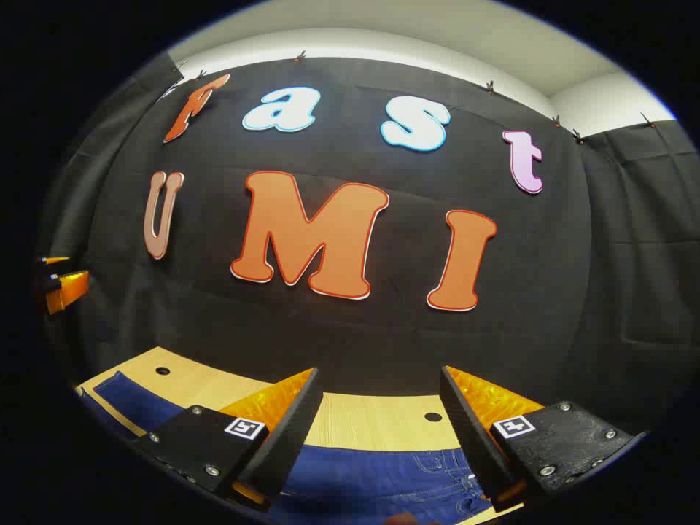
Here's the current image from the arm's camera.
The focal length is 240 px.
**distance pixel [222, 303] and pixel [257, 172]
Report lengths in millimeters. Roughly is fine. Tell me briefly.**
About 401 mm apart.

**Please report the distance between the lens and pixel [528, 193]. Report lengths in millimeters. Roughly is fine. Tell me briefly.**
It's about 555 mm away.

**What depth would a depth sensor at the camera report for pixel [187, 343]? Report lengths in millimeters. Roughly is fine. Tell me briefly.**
About 593 mm.

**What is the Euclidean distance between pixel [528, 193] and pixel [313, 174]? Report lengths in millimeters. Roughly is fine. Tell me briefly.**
My estimate is 655 mm.

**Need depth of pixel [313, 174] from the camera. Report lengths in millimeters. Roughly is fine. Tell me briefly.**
Somewhere near 534 mm.

